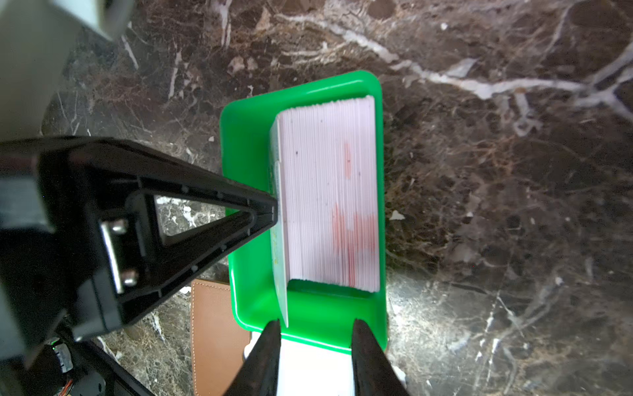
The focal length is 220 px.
How much distance separates the camera from the bright green tray near (250, 113)?
1) 136 millimeters 2) 80 millimeters
=> 1
is the surface at (303, 93) nearer to camera compared to the surface at (97, 151)
1) No 2) Yes
=> 1
Estimate, in the real 3D scene, the distance from the credit cards near (329, 192) to the surface at (539, 37).
1) 62 millimeters 2) 125 millimeters
=> 2
Please tell me the depth of the credit cards near (329, 192) as seen from the camera.
1) 110 millimeters 2) 59 millimeters
=> 1
Determine whether the surface at (379, 38) is positioned at a distance of less than 300 millimeters from the camera.
1) Yes 2) No
=> 1
Compared to the surface at (364, 237), how much farther from the lens is the surface at (243, 289)?
1) 20 millimeters 2) 5 millimeters 3) 40 millimeters 4) 11 millimeters
=> 3
How far is the surface at (539, 37) from where the picture was taken?
1) 109 millimeters 2) 213 millimeters
=> 1
In this picture, how far from the camera is the surface at (380, 299)?
1) 226 millimeters 2) 106 millimeters
=> 2
